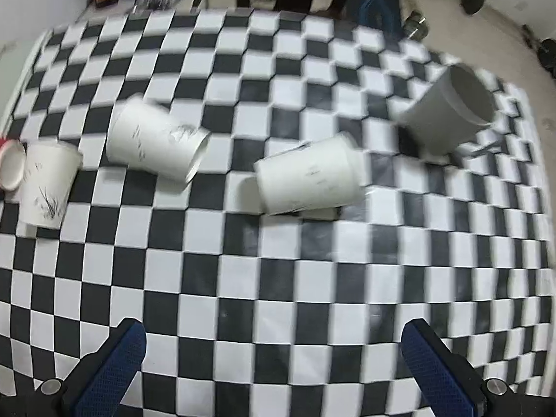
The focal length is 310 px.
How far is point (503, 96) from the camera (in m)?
0.40
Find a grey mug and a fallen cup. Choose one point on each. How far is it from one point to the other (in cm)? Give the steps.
Grey mug: at (449, 111), depth: about 27.0 cm
Fallen cup: at (308, 180), depth: about 26.6 cm
Gap across the image: about 18.1 cm
Depth gap = 27.0 - 26.6 = 0.4 cm
Distance = sqrt(gap across the image^2 + depth gap^2) = sqrt(18.1^2 + 0.4^2) = 18.1 cm
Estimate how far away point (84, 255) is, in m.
0.29
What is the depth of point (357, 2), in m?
1.14
